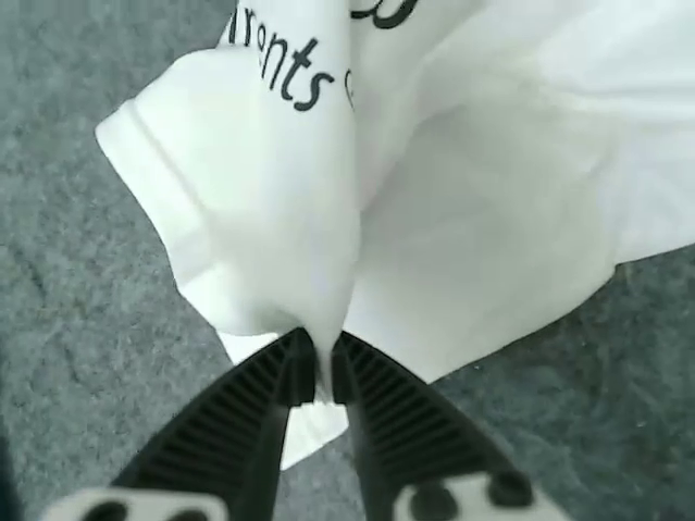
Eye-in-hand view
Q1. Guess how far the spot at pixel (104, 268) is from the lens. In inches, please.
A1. 7.9 in

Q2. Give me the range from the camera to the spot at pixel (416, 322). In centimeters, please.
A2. 16.7 cm

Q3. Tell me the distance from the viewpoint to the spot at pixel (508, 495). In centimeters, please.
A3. 7.3 cm

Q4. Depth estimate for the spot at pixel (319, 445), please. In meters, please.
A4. 0.186 m

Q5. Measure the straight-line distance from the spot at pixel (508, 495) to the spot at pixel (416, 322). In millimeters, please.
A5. 95 mm

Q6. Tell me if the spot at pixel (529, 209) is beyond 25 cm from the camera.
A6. no

